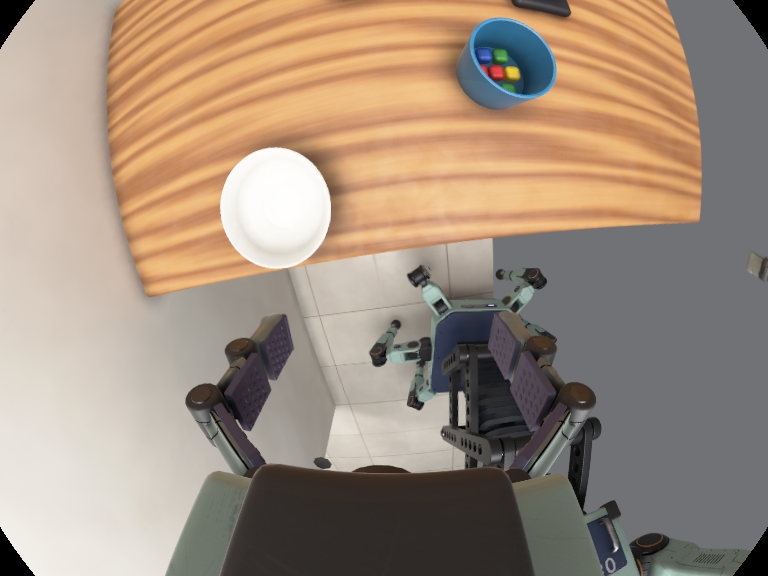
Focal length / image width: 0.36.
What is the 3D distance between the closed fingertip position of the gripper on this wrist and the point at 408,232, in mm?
228

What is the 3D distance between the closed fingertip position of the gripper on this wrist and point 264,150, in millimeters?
252

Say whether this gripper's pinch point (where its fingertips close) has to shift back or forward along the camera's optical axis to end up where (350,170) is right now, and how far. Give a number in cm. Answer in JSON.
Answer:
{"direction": "forward", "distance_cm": 17.6}

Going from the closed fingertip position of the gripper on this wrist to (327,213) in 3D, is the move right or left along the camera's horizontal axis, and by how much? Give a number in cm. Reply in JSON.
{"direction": "left", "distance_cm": 6.5}

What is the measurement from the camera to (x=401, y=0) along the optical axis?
212 mm

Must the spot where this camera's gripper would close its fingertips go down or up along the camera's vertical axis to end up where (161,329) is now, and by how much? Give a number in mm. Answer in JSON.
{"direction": "down", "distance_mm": 63}

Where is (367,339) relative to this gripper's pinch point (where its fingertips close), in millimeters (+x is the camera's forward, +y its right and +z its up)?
(1135, -81, -221)

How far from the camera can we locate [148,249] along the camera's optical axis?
0.358m

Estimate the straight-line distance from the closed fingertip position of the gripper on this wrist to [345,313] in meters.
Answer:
1.099

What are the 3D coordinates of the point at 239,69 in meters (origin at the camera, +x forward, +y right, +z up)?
(0.251, -0.198, 0.299)

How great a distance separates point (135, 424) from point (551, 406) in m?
0.589

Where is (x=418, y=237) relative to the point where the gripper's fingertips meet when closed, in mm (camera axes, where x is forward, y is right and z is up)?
(209, 41, 88)

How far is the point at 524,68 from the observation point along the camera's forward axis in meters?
0.231

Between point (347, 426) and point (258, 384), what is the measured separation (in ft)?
5.518

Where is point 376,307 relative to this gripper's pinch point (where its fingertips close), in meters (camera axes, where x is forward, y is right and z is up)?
(1.064, -0.036, -0.064)

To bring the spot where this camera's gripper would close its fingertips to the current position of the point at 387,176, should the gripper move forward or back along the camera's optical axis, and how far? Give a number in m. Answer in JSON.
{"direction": "forward", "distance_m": 0.178}

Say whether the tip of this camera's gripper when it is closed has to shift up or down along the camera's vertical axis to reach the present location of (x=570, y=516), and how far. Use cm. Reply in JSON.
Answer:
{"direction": "down", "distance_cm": 1.9}

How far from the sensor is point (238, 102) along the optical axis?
27.2 centimetres

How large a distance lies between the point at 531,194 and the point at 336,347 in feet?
3.776

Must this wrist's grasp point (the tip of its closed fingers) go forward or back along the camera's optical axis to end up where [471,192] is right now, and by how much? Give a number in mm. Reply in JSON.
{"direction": "forward", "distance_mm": 182}
